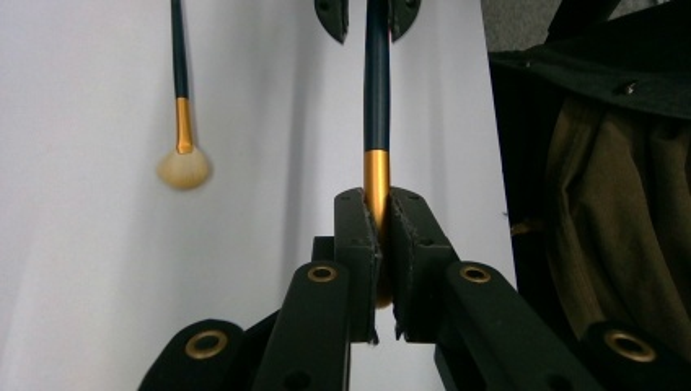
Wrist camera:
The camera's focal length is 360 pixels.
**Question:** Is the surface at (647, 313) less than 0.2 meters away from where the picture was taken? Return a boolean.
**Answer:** False

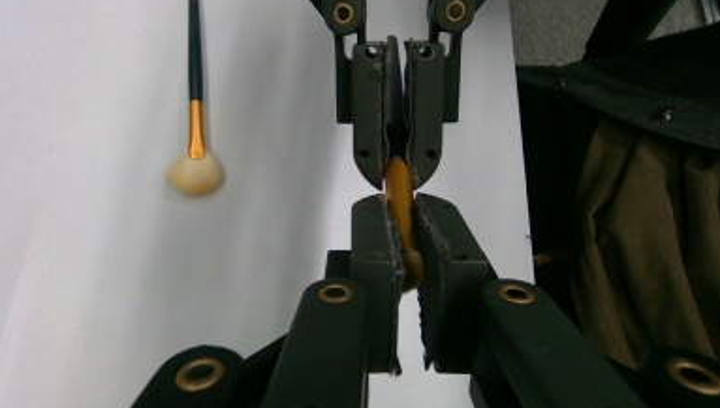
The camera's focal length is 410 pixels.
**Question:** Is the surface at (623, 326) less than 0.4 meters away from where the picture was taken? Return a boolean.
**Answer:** True

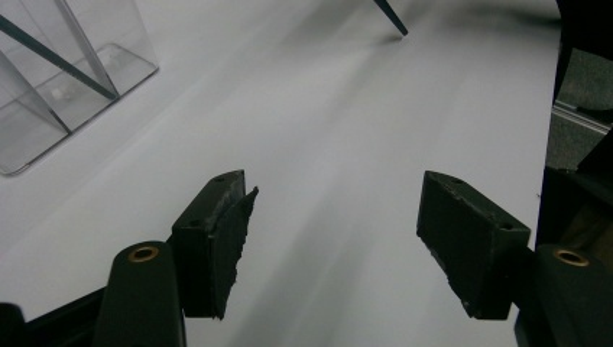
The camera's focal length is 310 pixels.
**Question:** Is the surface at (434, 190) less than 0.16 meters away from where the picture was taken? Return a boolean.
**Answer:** True

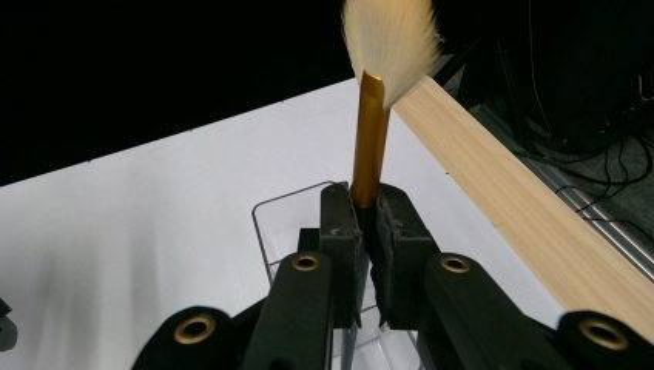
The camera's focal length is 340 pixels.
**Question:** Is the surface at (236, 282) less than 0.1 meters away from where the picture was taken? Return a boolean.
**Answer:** False

